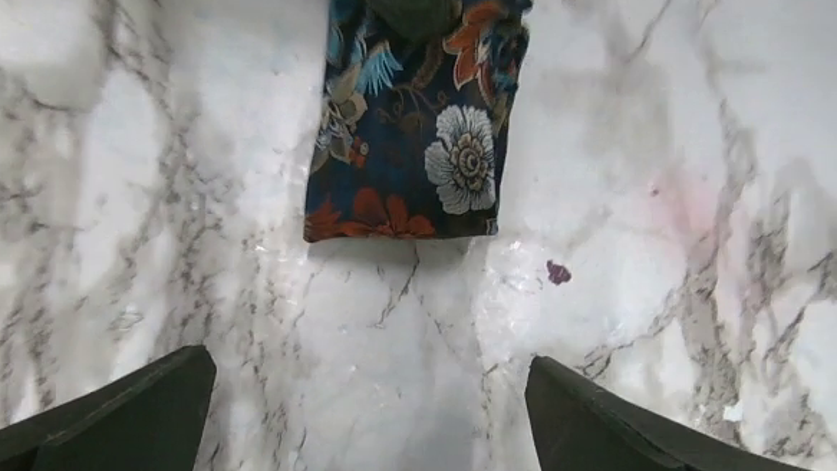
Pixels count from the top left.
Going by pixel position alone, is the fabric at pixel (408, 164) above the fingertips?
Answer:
Yes.
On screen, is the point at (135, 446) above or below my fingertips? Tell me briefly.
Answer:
In the image, the point at (135, 446) is below the fingertips.
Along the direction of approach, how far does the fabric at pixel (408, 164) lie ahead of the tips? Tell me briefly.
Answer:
4.2cm along the approach axis.
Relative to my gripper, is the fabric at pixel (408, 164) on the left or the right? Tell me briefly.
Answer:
Confirmed: right.
